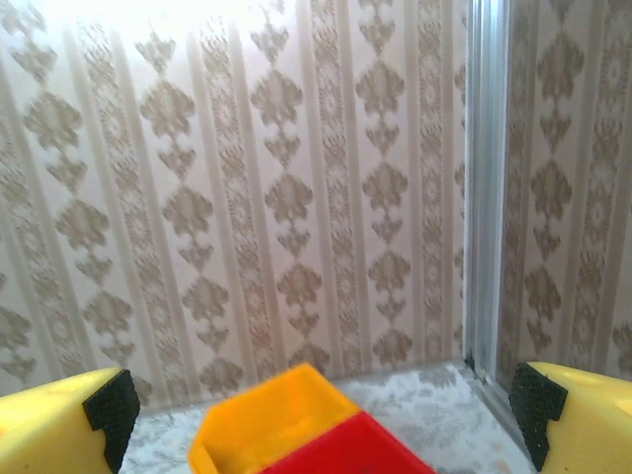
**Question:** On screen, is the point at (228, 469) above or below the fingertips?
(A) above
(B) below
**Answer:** B

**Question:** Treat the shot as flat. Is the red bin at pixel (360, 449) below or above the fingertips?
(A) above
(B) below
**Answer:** B

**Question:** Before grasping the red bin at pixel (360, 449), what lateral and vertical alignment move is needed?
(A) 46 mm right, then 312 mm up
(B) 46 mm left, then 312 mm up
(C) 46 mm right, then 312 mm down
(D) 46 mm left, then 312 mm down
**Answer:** C

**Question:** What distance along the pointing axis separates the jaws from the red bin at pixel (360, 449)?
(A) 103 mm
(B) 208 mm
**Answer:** B

